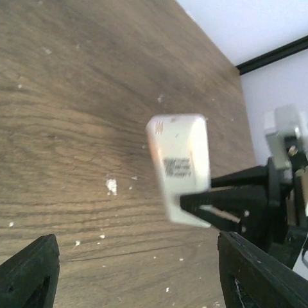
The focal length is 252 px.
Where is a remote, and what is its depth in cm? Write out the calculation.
Position in the image: (179, 167)
Endpoints: (155, 173), (209, 169)
Size in pixels = sqrt((209 - 155)^2 + (173 - 169)^2) = 54 px
Real size: about 5.3 cm
Distance = focal length * real size / size in pixels = 252 * 5.3 / 54 = 24.7 cm
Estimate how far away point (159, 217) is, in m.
0.357
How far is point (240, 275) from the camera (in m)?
0.074
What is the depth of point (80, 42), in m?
0.310
